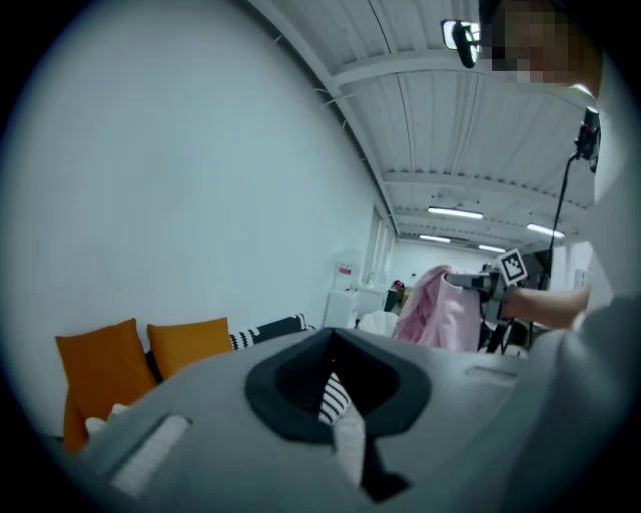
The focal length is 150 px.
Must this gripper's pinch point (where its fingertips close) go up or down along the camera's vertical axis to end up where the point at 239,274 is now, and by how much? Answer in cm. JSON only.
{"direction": "down", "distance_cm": 6.2}

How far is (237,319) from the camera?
0.872 metres

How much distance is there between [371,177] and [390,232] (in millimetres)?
3238

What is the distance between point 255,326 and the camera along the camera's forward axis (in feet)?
3.283

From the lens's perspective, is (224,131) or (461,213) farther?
(461,213)

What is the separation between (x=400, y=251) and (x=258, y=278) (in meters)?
6.410

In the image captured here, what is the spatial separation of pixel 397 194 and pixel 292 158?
10.307 ft

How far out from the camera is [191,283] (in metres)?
0.622

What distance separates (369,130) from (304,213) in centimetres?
157.8

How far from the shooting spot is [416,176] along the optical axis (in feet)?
7.441

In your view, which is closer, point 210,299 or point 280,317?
point 210,299

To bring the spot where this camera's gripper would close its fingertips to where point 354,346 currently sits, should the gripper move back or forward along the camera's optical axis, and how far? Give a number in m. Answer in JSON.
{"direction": "back", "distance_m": 0.026}

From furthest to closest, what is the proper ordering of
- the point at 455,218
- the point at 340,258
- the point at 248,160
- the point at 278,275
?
the point at 455,218 > the point at 340,258 > the point at 278,275 > the point at 248,160

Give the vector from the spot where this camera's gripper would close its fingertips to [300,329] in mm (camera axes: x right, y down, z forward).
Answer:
(-228, 622, 1183)

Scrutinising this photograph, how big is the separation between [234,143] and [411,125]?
1994 mm

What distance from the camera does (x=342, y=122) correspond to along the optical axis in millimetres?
1536

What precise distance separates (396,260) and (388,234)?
5.528 feet

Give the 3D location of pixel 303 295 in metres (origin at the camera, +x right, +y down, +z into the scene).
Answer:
(-0.207, 0.390, 1.446)

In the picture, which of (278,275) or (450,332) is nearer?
(450,332)

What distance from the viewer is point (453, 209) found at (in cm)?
254.6

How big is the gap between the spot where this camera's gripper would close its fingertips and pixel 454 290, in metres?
0.309

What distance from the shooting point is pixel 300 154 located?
111.6 cm

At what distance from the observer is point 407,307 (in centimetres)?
35.6

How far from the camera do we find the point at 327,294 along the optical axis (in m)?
1.839

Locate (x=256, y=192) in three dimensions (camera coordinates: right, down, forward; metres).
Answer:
(-0.433, -0.398, 0.873)

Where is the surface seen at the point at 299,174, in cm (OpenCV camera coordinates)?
(-20.8, -66.8, 115.4)

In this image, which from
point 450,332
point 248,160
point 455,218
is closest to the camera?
point 450,332
